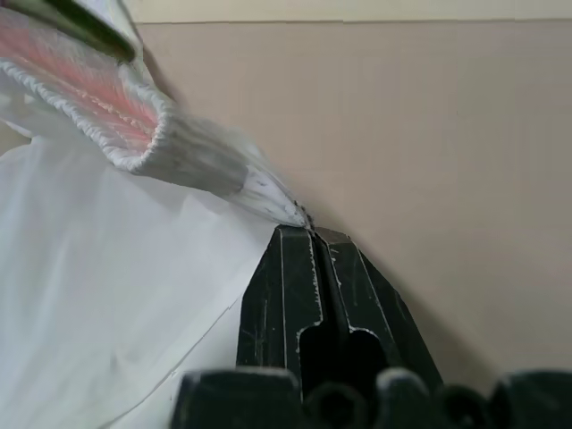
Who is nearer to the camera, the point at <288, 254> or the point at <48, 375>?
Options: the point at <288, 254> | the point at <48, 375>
the point at <288, 254>
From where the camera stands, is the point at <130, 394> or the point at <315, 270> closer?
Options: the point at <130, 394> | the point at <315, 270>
the point at <315, 270>
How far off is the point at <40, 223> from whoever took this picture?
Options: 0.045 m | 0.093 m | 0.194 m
0.194 m
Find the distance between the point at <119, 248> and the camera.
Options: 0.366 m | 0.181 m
0.181 m
